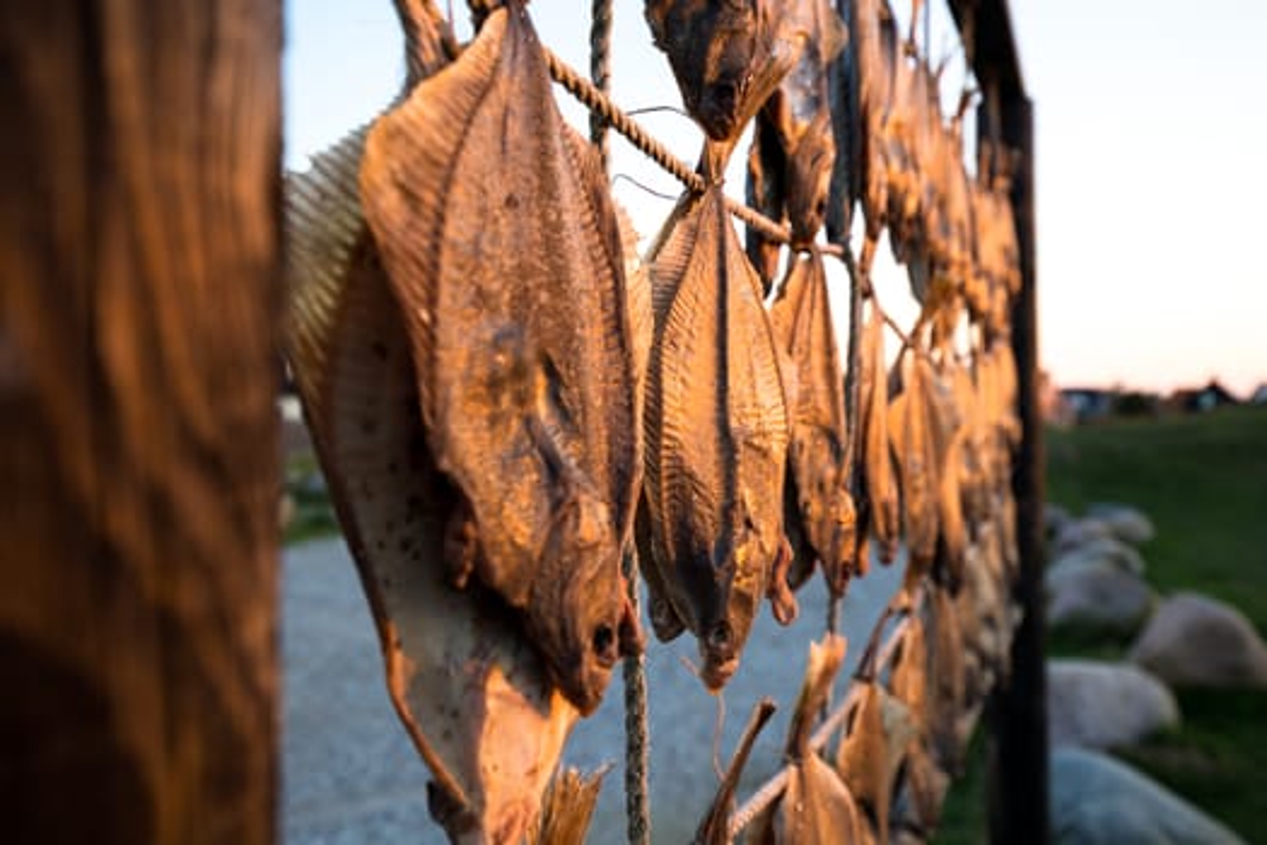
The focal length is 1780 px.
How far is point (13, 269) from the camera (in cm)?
49.9
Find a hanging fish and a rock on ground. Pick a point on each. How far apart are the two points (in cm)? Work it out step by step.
Hanging fish: at (710, 443), depth ≈ 97.4 cm
Rock on ground: at (1106, 703), depth ≈ 464.8 cm
Gap in the image plane ≈ 139.7 cm
Depth gap = 464.8 - 97.4 = 367.4 cm
Total distance = sqrt(gap in the image plane^2 + depth gap^2) = sqrt(139.7^2 + 367.4^2) = 393.1 cm
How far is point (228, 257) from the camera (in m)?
0.529
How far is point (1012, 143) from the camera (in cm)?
342.7
